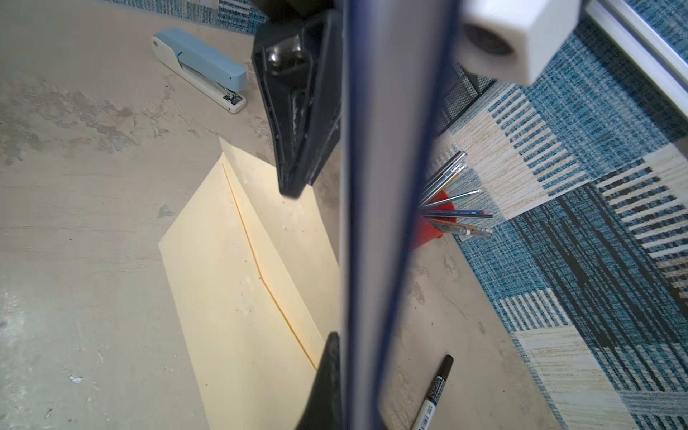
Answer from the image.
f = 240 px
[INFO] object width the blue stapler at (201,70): 7 cm.
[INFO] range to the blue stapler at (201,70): 40 cm.
